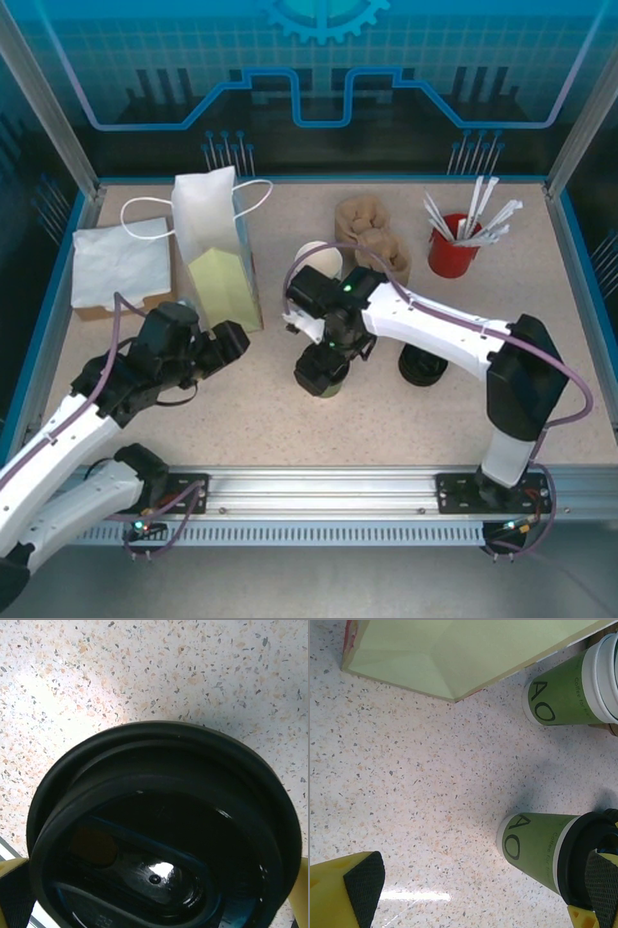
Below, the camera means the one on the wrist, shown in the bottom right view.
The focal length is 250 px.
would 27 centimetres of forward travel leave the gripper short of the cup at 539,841 no
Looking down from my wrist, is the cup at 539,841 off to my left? no
